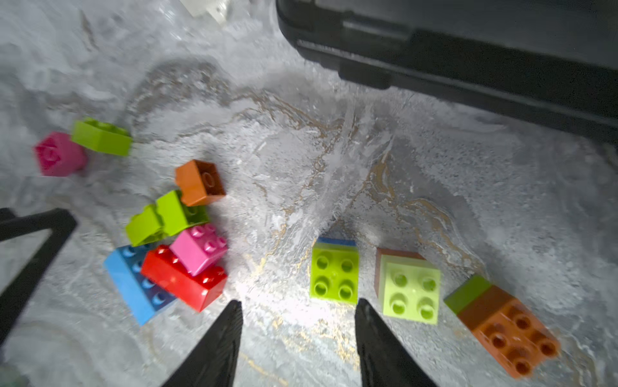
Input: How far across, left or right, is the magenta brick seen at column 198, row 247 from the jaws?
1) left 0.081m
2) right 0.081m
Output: 1
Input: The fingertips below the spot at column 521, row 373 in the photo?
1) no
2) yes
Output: 1
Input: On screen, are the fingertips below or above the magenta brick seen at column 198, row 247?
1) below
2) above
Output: 1
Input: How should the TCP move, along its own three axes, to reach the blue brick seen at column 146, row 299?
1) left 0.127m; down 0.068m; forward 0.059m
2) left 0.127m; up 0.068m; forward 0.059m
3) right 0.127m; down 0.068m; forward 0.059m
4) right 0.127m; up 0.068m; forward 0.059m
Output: 1
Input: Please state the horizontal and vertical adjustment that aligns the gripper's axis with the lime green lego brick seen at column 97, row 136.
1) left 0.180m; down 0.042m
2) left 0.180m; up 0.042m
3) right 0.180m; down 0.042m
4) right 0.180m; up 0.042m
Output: 2
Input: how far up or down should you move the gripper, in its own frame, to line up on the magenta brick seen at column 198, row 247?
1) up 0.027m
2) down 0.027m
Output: 2
